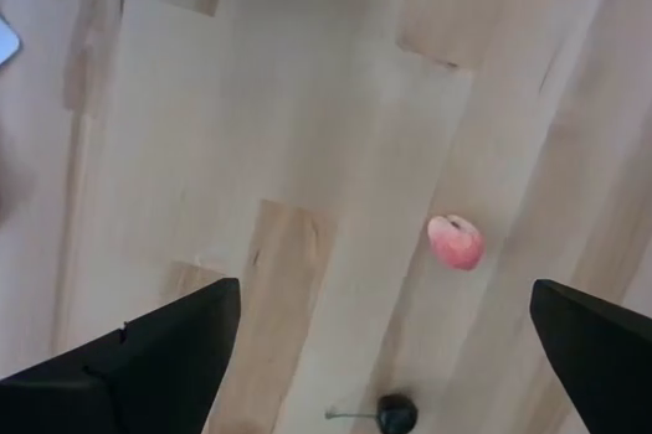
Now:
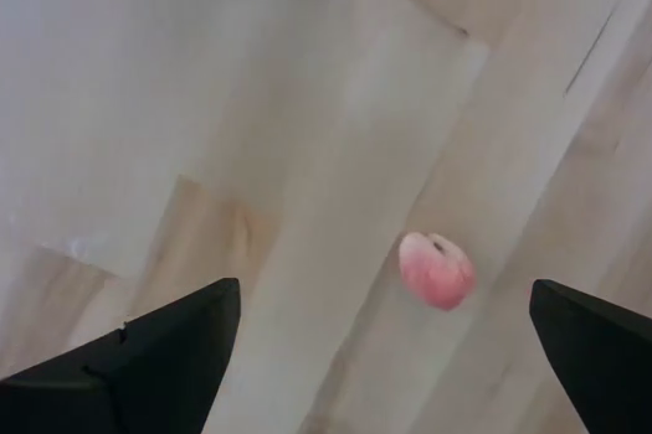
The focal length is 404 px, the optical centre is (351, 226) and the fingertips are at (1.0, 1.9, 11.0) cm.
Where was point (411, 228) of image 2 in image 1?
[434, 213]
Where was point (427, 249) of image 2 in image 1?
[447, 227]
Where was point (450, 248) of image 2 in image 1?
[463, 224]
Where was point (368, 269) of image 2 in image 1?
[406, 248]
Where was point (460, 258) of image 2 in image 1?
[471, 231]
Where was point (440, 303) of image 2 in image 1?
[461, 266]
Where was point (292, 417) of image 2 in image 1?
[364, 366]
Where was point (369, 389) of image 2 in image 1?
[420, 339]
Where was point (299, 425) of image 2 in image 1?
[370, 373]
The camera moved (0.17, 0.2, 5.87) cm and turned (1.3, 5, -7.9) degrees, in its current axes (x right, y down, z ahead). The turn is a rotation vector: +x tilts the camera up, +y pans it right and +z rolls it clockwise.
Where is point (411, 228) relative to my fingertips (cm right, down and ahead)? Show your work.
Match in image 1: (434, 213)
Lens distortion: small
Corrected for the turn = (434, 213) rotated by (-1.3, -5, 7.9) degrees = (398, 231)
Shift in x = 398 - 411 = -13 px
Pixels from centre = 398 - 351 = 47 px
Depth = (focal length × move right - pixels from centre × move ahead) / shift = (404 × 0.17 - 47 × 5.87) / (-13) = (68.68 - 275.89) / (-13) = -207.21 / (-13) = 15.9 cm
Right of the camera = (x - centre x) × depth / focal length = (411 - 351) × 15.9 / 404 = 2.4 cm
Down from the camera = (y - centre y) × depth / focal length = (228 - 226) × 15.9 / 404 = 0.1 cm
From the fingertips = (right, down, depth) - fingertips = (2.4, 0.1, 15.9) - (1.0, 1.9, 11.0) = (1.4, -1.8, 4.9) cm
Would the fingertips close on that exact spot? no
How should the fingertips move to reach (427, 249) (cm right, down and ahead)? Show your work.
Match in image 1: (447, 227)
Lens distortion: small
Corrected for the turn = (447, 227) rotated by (-1.3, -5, 7.9) degrees = (409, 247)
Shift in x = 409 - 427 = -18 px
Pixels from centre = 409 - 351 = 58 px
Depth = (focal length × move right - pixels from centre × move ahead) / shift = (404 × 0.17 - 58 × 5.87) / (-18) = (68.68 - 340.46) / (-18) = -271.78 / (-18) = 15.1 cm
Right of the camera = (x - centre x) × depth / focal length = (427 - 351) × 15.1 / 404 = 2.8 cm
Down from the camera = (y - centre y) × depth / focal length = (249 - 226) × 15.1 / 404 = 0.9 cm
From the fingertips = (right, down, depth) - fingertips = (2.8, 0.9, 15.1) - (1.0, 1.9, 11.0) = (1.8, -1.0, 4.1) cm
Would the fingertips close on that exact spot? no
